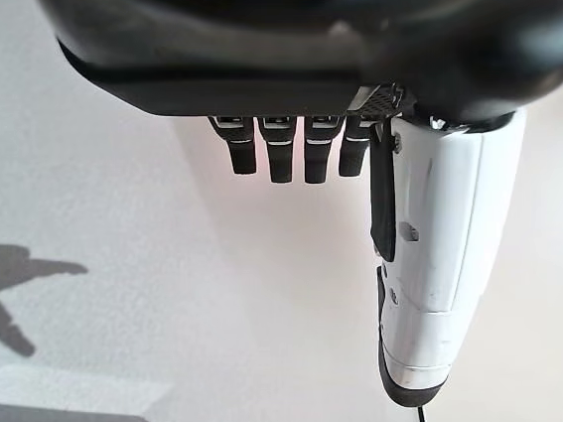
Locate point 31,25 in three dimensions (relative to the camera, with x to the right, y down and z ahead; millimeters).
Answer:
(-519, -387, 688)

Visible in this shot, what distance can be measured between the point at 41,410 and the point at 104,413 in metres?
0.104

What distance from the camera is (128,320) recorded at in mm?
686

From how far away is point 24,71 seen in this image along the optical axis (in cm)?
65.4

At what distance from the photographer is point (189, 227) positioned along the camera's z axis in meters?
0.880

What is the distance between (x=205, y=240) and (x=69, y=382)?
0.422 meters

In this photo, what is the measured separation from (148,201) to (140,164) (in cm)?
9.5

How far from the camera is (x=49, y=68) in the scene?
2.281 feet

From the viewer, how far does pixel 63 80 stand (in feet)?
2.334

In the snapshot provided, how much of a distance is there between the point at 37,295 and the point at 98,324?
117 mm

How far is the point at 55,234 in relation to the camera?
2.042 feet

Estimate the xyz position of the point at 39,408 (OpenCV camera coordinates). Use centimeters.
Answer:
(-37.8, 30.9, 53.7)

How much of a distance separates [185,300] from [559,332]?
153.1cm

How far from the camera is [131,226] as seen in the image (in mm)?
748

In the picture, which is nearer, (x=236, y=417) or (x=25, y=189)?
(x=25, y=189)

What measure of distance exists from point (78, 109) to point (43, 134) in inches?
4.07

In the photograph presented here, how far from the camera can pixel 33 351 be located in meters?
0.550

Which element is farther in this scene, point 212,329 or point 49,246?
point 212,329

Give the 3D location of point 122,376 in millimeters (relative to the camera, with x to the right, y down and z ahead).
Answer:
(-301, 316, 645)

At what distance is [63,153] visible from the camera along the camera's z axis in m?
0.674
